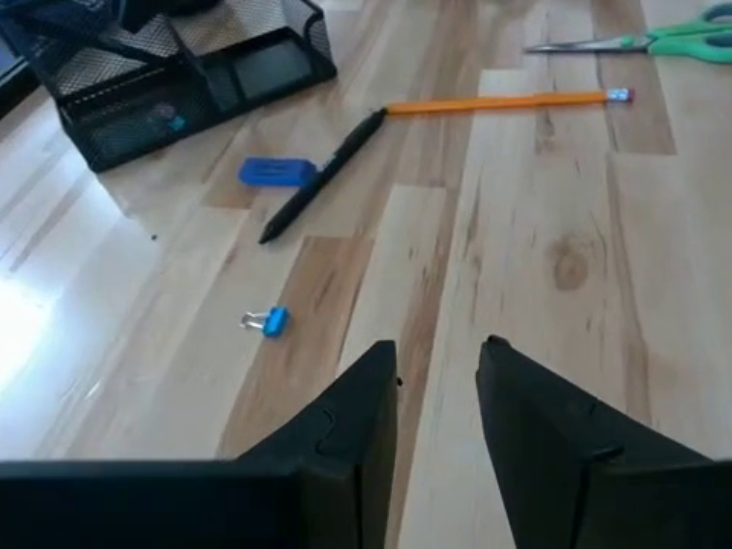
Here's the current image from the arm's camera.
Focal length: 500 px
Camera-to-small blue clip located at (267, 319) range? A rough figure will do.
~257 mm
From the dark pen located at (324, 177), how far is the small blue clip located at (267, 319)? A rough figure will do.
~109 mm
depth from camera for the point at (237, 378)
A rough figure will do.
~242 mm
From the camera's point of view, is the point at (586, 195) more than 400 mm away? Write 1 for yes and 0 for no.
0
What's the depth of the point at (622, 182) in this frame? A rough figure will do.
~284 mm
